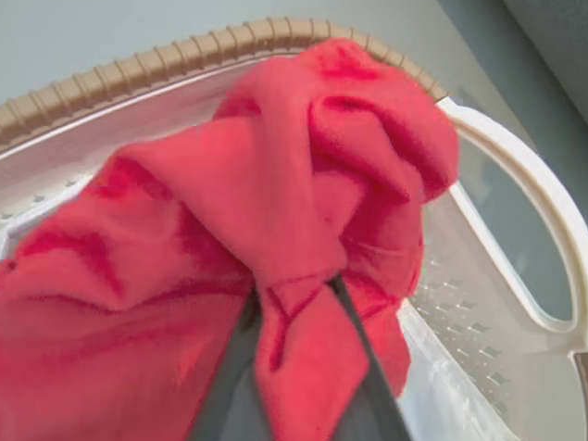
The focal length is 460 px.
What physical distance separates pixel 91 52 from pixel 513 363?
0.962 feet

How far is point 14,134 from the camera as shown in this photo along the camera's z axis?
125 mm

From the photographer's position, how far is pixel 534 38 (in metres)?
0.36

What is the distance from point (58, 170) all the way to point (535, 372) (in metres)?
0.20

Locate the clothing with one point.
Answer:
[137,326]

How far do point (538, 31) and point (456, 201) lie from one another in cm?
24.4

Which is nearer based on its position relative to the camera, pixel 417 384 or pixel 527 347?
pixel 527 347

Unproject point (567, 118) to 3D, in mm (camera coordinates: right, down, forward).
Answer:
(247, -93, 411)

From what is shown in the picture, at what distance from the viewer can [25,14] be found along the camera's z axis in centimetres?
27.3

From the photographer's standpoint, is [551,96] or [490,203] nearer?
[490,203]

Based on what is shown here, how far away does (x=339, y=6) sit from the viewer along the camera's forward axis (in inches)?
13.92

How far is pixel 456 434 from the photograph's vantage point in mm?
211

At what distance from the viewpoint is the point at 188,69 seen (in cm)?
14.4

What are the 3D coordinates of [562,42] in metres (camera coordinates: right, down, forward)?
(0.198, -0.131, 0.335)

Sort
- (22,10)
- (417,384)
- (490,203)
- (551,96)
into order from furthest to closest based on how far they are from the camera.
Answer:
(551,96)
(490,203)
(22,10)
(417,384)

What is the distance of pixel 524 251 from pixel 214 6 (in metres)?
0.30

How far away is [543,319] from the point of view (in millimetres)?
183

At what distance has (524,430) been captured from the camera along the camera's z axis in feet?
0.65
